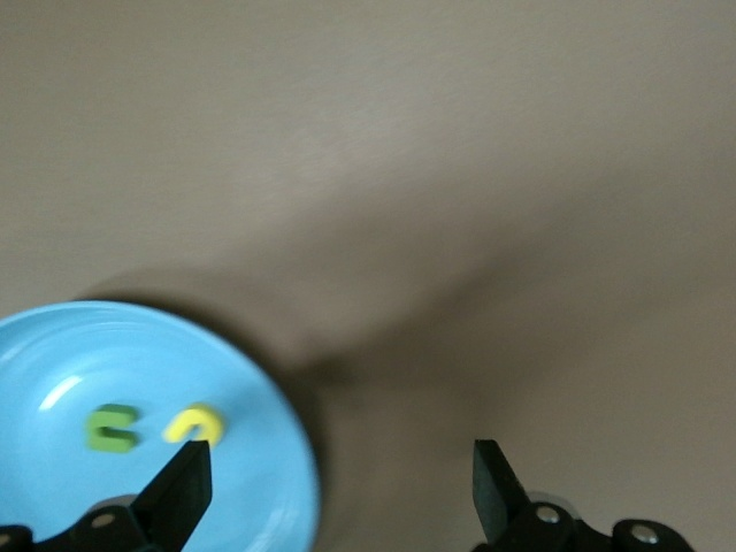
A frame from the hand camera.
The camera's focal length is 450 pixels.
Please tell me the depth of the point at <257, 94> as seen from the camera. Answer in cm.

Approximately 20.3 centimeters.

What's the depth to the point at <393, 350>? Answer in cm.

Roughly 22.7 centimeters.

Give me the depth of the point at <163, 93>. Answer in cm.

About 20.3 centimeters.

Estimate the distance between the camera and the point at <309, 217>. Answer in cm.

I'd estimate 21.4 centimeters.

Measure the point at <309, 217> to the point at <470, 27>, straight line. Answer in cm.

Straight line: 11.2 centimeters.

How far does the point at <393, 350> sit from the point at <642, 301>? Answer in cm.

12.7 centimeters or so.

